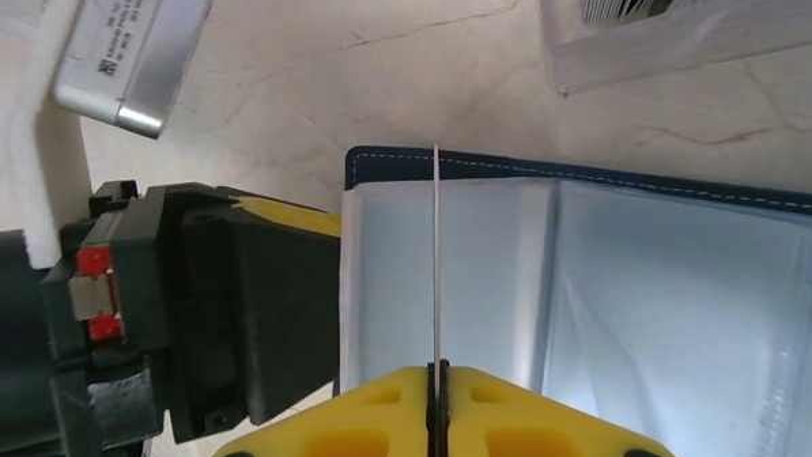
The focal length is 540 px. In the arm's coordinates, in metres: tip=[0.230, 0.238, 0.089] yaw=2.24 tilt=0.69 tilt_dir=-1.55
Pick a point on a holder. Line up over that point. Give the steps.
Holder: pixel (680, 301)
Where the gripper would land: (582, 295)
Offset right in the image: about 0.027 m
Offset up in the image: about 0.002 m
Image right, in the arm's axes = (cos(yaw), sin(yaw)) = (cos(2.24), sin(2.24)) = (-0.620, 0.784)
Image up, in the arm's axes = (-sin(yaw), cos(yaw)) = (-0.784, -0.620)
Move = offset right * image right + offset up * image up = 0.027 * (-0.620, 0.784) + 0.002 * (-0.784, -0.620) = (-0.018, 0.020) m
Target = tip + move = (0.230, 0.238) + (-0.018, 0.020) = (0.212, 0.258) m
Length of the move = sqrt((-0.018)^2 + 0.020^2) = 0.027 m
Lined up before moving (within 0.02 m)? 0.027 >= 0.02, so no
